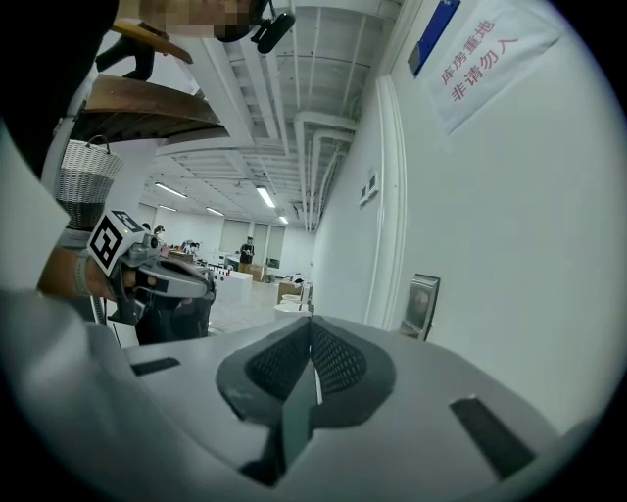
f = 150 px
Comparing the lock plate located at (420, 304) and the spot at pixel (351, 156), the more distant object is the spot at pixel (351, 156).
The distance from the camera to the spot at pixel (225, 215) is 3.81 m.
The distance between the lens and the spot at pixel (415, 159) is 0.31 m.
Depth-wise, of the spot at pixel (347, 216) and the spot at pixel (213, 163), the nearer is the spot at pixel (347, 216).
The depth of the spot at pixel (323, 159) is 1.66 m.
